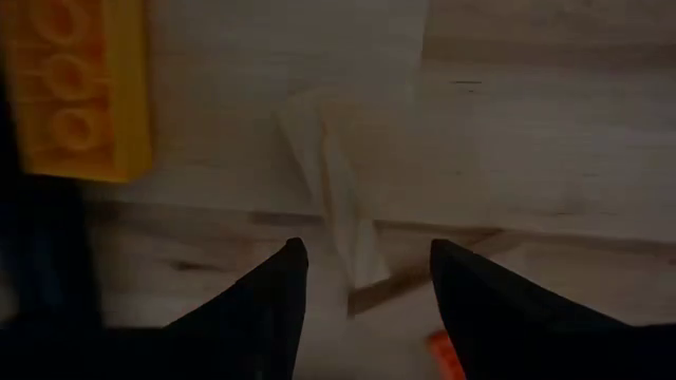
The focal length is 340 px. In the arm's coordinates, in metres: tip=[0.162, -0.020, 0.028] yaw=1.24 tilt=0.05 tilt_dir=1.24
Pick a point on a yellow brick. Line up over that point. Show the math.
Yellow brick: at (77, 86)
Spot straight below the gripper: (360, 209)
Gap right in the image: about -0.092 m
Gap up in the image: about 0.051 m
Image right, in the arm's axes = (cos(yaw), sin(yaw)) = (cos(1.24), sin(1.24)) = (0.325, 0.946)
Image up, in the arm's axes = (-sin(yaw), cos(yaw)) = (-0.946, 0.325)
Move = gap right * image right + gap up * image up = -0.092 * (0.325, 0.946) + 0.051 * (-0.946, 0.325) = (-0.078, -0.070) m
Target = tip + move = (0.162, -0.020) + (-0.078, -0.070) = (0.084, -0.090) m
Length of the move = sqrt((-0.078)^2 + (-0.070)^2) = 0.105 m
Lined up already (within 0.02 m)? 0.105 >= 0.02, so no
